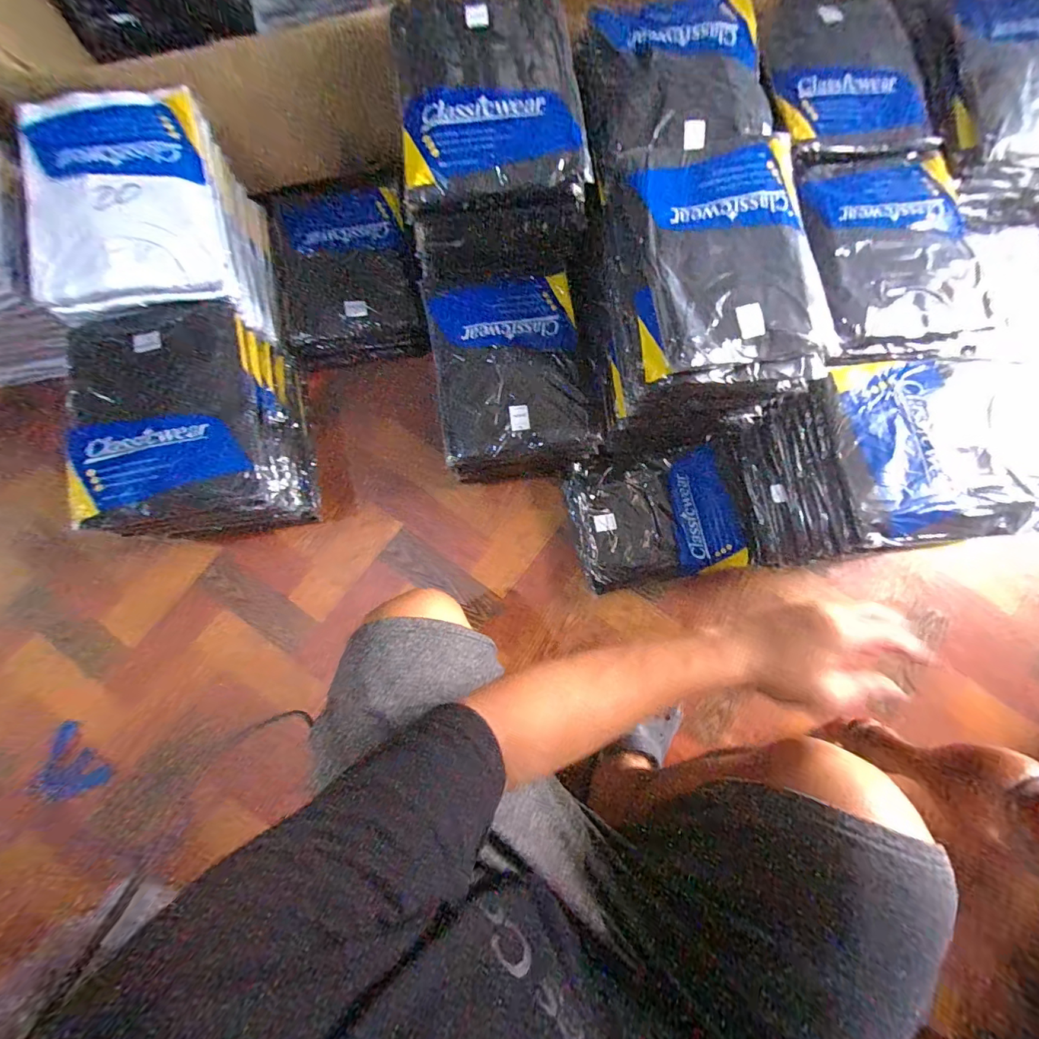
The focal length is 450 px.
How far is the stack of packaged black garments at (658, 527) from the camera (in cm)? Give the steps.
Edges: (572, 531), (745, 498)
Physical size ≈ 28.9 cm
Size in the image = √((745 − 572)² + (531 − 498)²) = 176 px
Depth = focal length × physical size / size in the image = 450 × 28.9 / 176 = 73.9 cm
